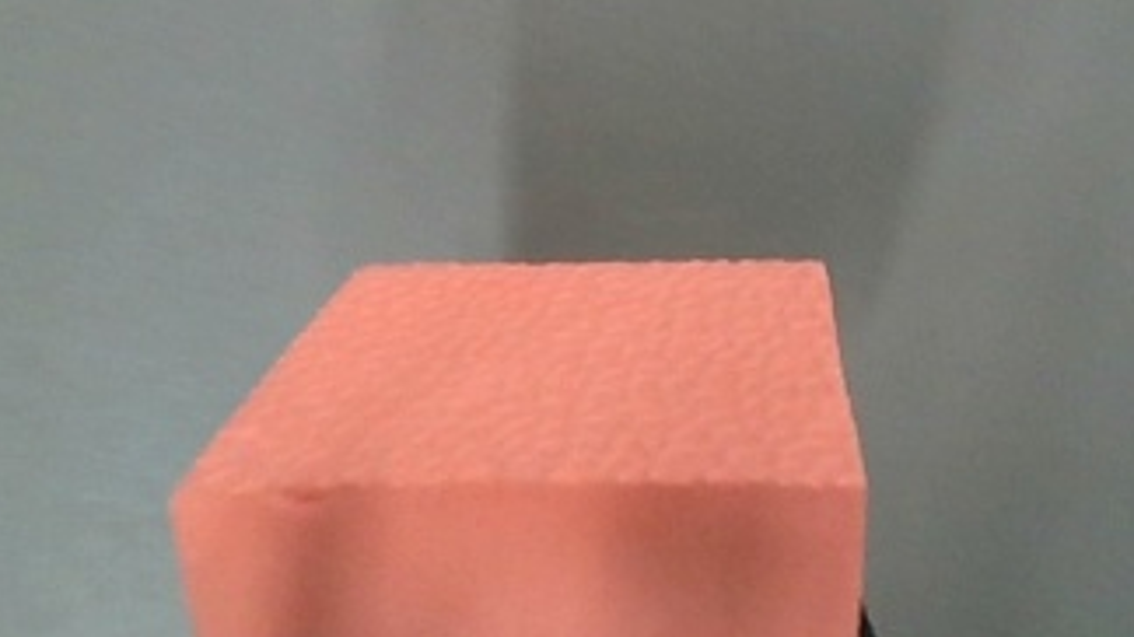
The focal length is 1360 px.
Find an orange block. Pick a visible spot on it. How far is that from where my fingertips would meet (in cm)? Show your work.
Where the fingertips would meet: pixel (563, 635), depth ≈ 16.4 cm
Orange block: pixel (523, 530), depth ≈ 11.3 cm
Forward = object depth - fingertip depth = 11.3 - 16.4 = -5.1 cm
Right of the fingertips ≈ 0.0 cm
Down from the fingertips ≈ -2.7 cm
Distance = sqrt(forward^2 + right^2 + down^2) = sqrt((-5.1)^2 + 0.0^2 + (-2.7)^2) = 5.8 cm
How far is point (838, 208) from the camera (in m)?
0.230
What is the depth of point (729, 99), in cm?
22.5
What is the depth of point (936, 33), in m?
0.226
